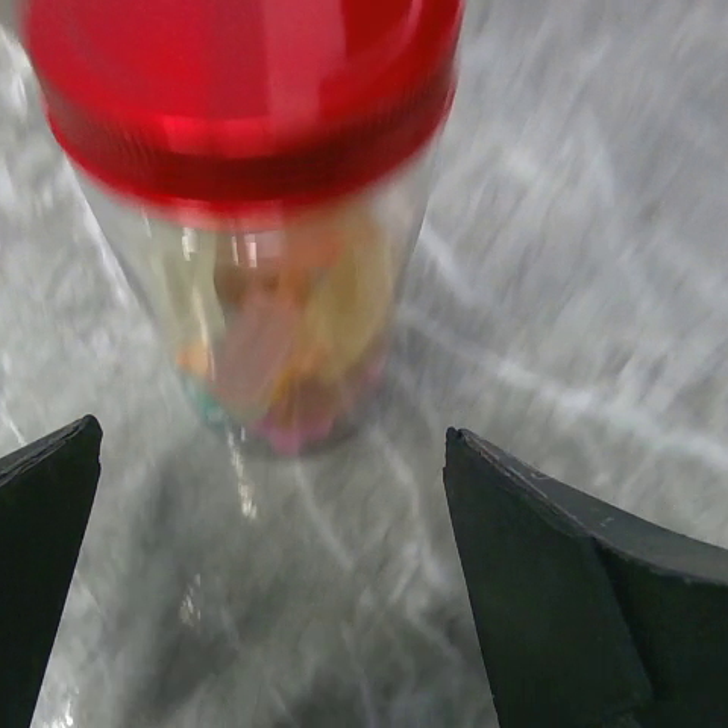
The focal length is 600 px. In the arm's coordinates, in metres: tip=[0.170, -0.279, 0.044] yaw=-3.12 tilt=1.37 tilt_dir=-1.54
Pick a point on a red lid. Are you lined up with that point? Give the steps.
Red lid: pixel (214, 106)
Going straight down, the gripper lands at: (271, 438)
Offset right in the picture ≈ -0.003 m
Offset up in the picture ≈ 0.005 m
Picture right, in the arm's axes = (cos(yaw), sin(yaw)) = (cos(-3.12), sin(-3.12)) = (-1.000, -0.022)
Picture up, in the arm's axes = (-sin(yaw), cos(yaw)) = (0.022, -1.000)
Move = offset right × picture right + offset up × picture up = -0.003 × (-1.000, -0.022) + 0.005 × (0.022, -1.000) = (0.003, -0.005) m
New position = tip + move = (0.170, -0.279) + (0.003, -0.005) = (0.173, -0.284) m
Distance to move = √(0.003² + (-0.005)²) = 0.006 m
Lined up (within 0.02 m)? 0.006 < 0.02, so yes
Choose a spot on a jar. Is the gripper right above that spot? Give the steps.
Jar: pixel (247, 140)
Going straight down, the gripper lands at: (271, 438)
Offset right in the picture ≈ 0.001 m
Offset up in the picture ≈ 0.001 m
Picture right, in the arm's axes = (cos(yaw), sin(yaw)) = (cos(-3.12), sin(-3.12)) = (-1.000, -0.022)
Picture up, in the arm's axes = (-sin(yaw), cos(yaw)) = (0.022, -1.000)
Move = offset right × picture right + offset up × picture up = 0.001 × (-1.000, -0.022) + 0.001 × (0.022, -1.000) = (-0.001, -0.001) m
New position = tip + move = (0.170, -0.279) + (-0.001, -0.001) = (0.169, -0.280) m
Distance to move = √((-0.001)² + (-0.001)²) = 0.001 m
Lined up (within 0.02 m)? 0.001 < 0.02, so yes
